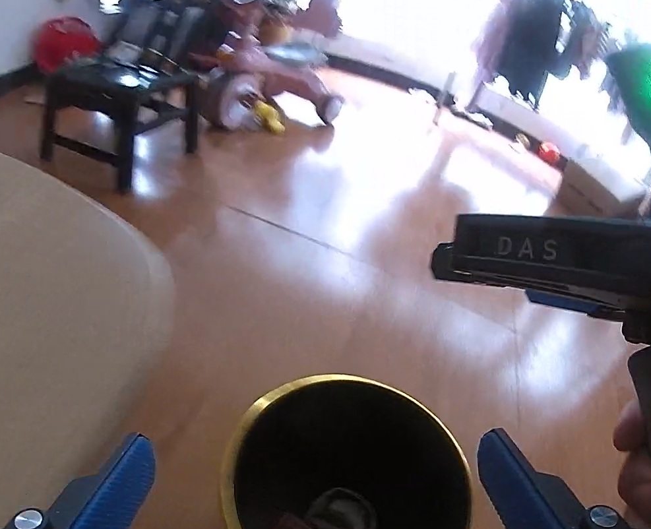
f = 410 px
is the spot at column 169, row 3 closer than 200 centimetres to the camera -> yes
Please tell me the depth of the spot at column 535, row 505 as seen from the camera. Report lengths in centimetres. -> about 6.8 centimetres
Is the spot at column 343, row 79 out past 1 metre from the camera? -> yes
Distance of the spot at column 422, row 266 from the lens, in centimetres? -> about 106.3 centimetres
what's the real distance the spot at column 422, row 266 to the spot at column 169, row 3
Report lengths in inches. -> about 56.6 inches
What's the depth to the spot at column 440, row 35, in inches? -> about 97.7 inches
